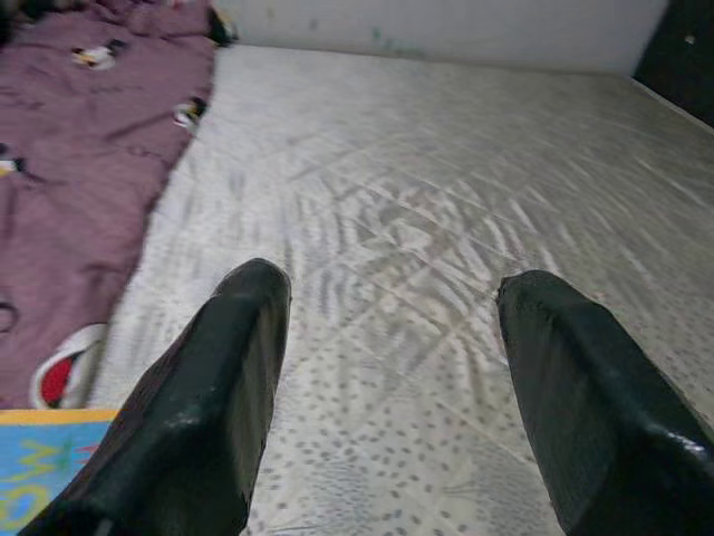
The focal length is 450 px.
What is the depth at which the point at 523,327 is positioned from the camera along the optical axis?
9.2 cm

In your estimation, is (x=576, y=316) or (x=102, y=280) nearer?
(x=576, y=316)

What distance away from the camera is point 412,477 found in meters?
0.418

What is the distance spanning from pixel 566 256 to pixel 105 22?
1158mm

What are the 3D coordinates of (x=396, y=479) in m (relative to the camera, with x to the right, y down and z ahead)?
(0.035, 0.197, 0.414)

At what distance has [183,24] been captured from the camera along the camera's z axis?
112.6 centimetres

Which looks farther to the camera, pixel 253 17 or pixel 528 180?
pixel 253 17

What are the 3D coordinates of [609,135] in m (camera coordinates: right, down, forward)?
(0.610, -0.310, 1.097)

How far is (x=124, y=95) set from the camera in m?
0.877

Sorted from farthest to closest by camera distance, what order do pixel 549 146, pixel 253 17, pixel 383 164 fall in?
pixel 253 17 > pixel 549 146 > pixel 383 164

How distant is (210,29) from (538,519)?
1.245 m

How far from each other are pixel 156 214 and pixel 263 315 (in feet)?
2.133

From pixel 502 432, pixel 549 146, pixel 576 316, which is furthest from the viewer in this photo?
pixel 549 146

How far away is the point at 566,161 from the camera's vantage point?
956 millimetres

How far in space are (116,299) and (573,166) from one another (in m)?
0.875

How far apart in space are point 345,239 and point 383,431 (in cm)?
30.1

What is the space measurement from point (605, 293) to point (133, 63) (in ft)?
3.344

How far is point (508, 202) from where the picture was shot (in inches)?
31.49

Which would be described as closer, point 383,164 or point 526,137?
point 383,164

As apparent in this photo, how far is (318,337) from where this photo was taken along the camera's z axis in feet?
1.731

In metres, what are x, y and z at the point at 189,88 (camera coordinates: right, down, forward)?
(-0.349, -0.361, 0.934)

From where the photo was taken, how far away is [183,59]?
1035 mm

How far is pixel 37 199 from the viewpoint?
2.040 feet
